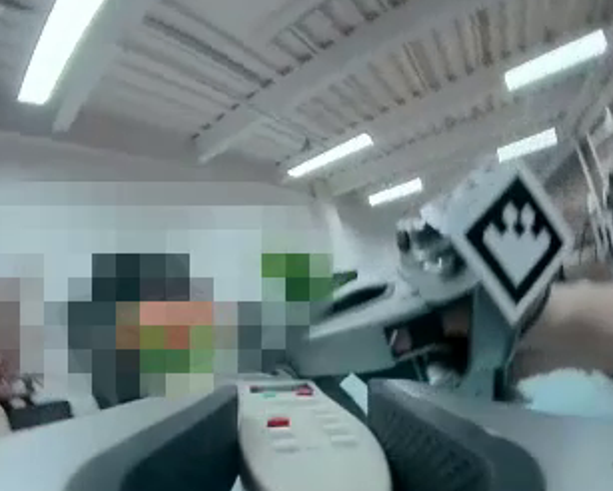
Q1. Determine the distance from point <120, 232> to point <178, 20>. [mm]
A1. about 2039 millimeters

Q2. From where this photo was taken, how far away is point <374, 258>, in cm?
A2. about 594.7 centimeters

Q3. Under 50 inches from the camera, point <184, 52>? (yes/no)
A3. no

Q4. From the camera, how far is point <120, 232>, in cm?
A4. about 276.8 centimeters

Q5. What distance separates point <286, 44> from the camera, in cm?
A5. about 250.8 centimeters

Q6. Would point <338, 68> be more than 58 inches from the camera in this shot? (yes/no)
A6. yes

